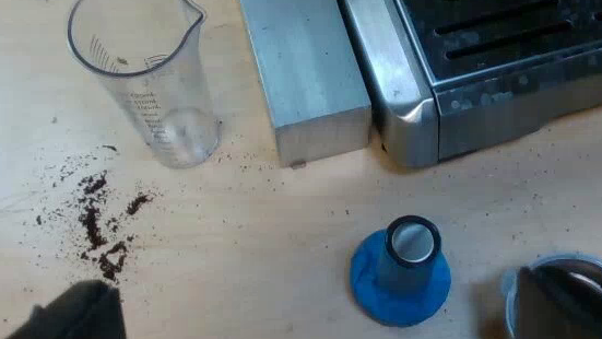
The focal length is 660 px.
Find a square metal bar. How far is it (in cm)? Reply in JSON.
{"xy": [293, 30], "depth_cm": 34.7}
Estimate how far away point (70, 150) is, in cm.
38.0
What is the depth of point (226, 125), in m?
0.384
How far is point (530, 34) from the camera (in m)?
0.337
